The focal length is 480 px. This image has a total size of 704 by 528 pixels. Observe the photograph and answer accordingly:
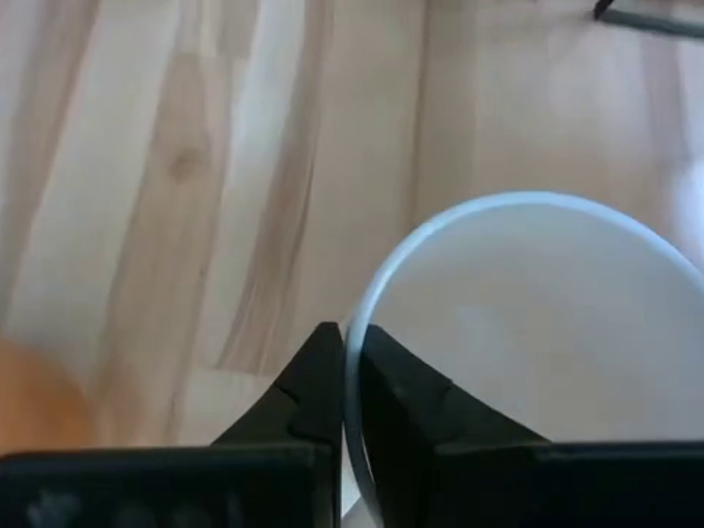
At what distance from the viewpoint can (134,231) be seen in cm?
22.4

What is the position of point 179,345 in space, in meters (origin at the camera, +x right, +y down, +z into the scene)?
(-0.080, 0.038, 0.214)

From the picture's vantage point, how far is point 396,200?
254 mm

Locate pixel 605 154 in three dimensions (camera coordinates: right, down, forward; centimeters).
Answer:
(14.5, -6.3, 28.4)

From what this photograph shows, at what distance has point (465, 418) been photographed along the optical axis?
0.219 ft

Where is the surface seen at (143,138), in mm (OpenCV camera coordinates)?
(-109, -65, 238)

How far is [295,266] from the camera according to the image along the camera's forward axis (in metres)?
0.234

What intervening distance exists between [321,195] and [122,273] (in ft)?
0.346

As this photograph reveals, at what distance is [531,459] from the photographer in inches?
1.59

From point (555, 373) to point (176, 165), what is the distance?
194 millimetres

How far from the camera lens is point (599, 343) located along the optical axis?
5.45 inches

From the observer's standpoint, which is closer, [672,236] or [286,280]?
[286,280]

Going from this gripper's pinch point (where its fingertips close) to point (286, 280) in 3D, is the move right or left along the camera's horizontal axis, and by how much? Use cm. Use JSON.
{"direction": "left", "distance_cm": 3.4}

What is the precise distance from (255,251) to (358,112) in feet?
0.322

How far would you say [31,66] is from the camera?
0.237 meters

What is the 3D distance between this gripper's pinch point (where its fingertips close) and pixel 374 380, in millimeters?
24

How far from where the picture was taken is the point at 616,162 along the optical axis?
0.285m

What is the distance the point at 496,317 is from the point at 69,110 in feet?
0.757

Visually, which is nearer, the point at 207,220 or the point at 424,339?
the point at 424,339

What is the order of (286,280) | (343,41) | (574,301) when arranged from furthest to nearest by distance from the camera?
1. (343,41)
2. (286,280)
3. (574,301)

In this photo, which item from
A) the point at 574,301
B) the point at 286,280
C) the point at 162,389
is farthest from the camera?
the point at 286,280

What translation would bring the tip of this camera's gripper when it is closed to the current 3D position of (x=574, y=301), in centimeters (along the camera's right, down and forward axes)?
(6.0, -0.7, 2.8)

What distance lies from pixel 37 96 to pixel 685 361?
29.4 centimetres

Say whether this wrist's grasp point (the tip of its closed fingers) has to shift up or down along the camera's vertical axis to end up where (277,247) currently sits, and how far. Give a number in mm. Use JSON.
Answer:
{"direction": "up", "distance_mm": 26}

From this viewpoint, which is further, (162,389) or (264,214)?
(264,214)

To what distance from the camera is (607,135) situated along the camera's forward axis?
28.8 cm

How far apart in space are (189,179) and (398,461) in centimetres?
19.8
